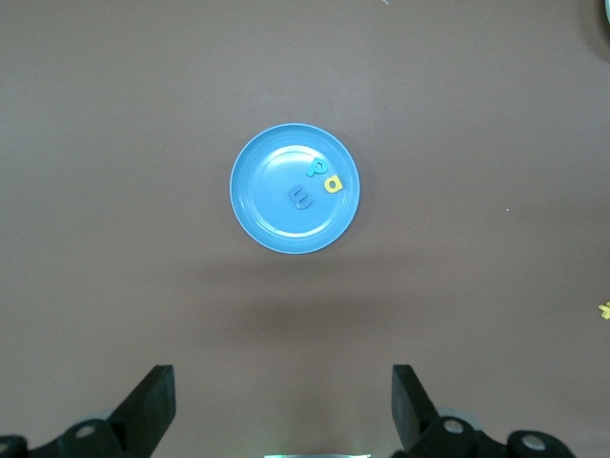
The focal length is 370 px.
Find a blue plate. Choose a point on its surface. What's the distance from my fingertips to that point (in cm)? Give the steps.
Where the fingertips would meet: at (284, 373), depth ≈ 16.4 cm
Blue plate: at (295, 181), depth ≈ 57.7 cm
Ahead = object depth − fingertip depth = 57.7 − 16.4 = 41.3 cm
Right of the fingertips ≈ -0.8 cm
Down from the fingertips ≈ -14.3 cm
Distance = √(ahead² + right² + down²) = √(41.3² + (-0.8)² + (-14.3)²) = 43.7 cm
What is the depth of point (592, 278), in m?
0.610
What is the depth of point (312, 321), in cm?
62.4
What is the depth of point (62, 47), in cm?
54.9
